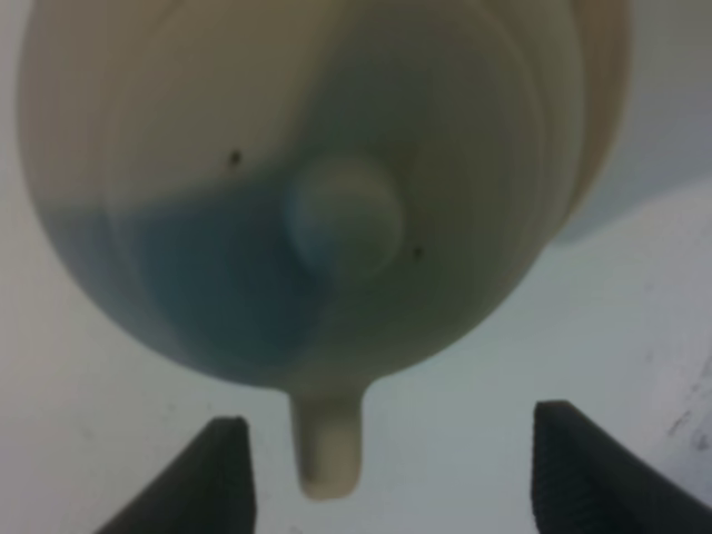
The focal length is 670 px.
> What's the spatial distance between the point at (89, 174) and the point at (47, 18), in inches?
Somewhere around 1.3 inches.
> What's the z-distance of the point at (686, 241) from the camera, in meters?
Roughly 0.161 meters.
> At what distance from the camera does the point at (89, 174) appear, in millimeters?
The depth is 148 millimeters.
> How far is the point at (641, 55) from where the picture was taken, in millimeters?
141 millimeters.
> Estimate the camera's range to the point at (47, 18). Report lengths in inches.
It's 5.4 inches away.
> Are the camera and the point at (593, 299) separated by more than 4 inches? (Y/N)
Y
